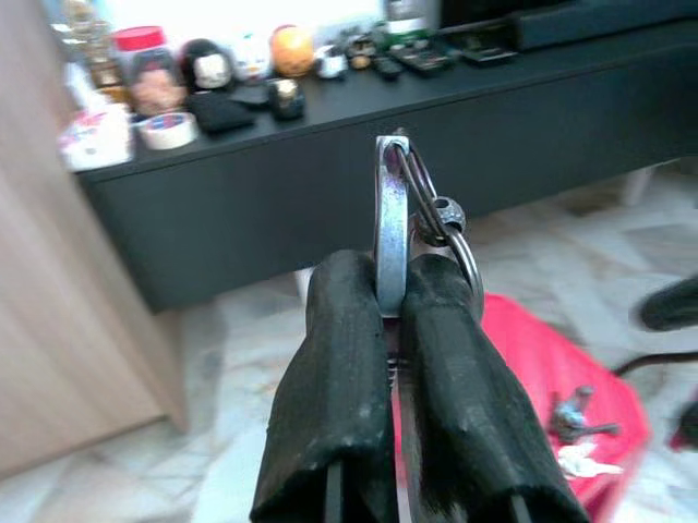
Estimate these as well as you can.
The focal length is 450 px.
the metal hook located at [390, 214] distance to camera ... 86 mm
nearer the camera, the spot at pixel [178, 465] or the spot at pixel [395, 320] ... the spot at pixel [395, 320]
the spot at pixel [110, 71] distance from lens ... 937 mm
the spot at pixel [84, 270] camera distance ... 697 mm
viewer distance to the spot at pixel [22, 458] ... 864 mm
the spot at pixel [586, 75] distance from lens ... 1001 mm
d(the metal hook located at [390, 214], the spot at pixel [188, 481]) ... 1010 mm
range the spot at pixel [178, 465] to the spot at pixel [586, 75] ... 1248 mm
